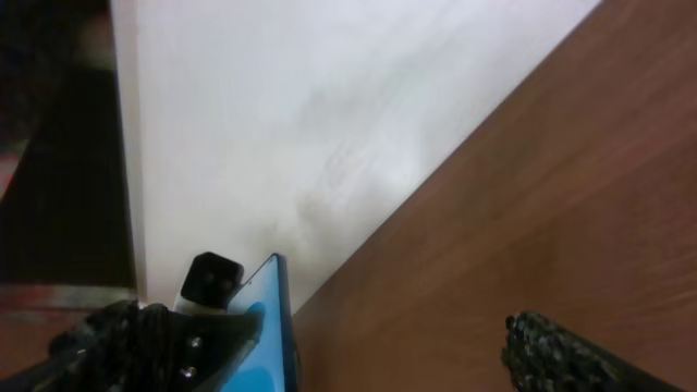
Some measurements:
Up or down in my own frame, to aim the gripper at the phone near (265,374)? down
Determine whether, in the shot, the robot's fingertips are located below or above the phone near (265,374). above
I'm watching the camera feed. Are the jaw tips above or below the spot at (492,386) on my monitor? above
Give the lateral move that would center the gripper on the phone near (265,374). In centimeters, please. 4.5 cm to the left
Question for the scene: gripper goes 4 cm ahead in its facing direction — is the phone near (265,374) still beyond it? yes
